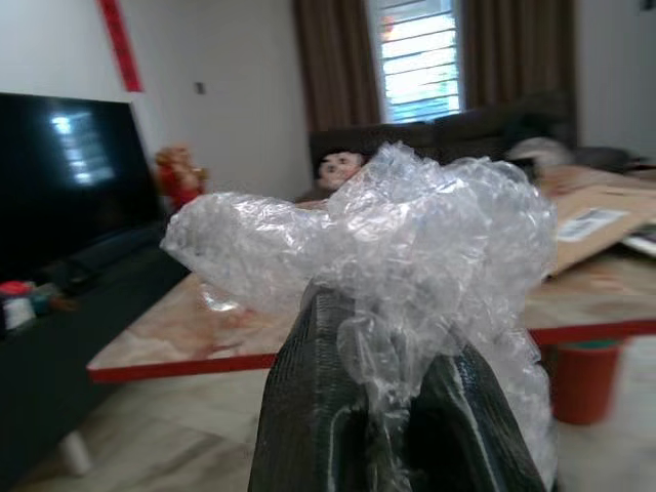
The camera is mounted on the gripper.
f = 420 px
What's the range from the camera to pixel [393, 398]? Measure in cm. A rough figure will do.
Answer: About 6 cm from the camera.
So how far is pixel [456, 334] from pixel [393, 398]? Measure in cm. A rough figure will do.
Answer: Roughly 2 cm in a straight line.
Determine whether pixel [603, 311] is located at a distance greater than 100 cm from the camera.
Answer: no
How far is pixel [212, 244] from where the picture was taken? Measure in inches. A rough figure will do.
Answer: About 5 in.
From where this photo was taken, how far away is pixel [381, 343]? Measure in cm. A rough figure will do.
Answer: Close to 6 cm.
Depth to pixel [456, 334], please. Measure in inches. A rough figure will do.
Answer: The camera is 3 in from pixel [456, 334].
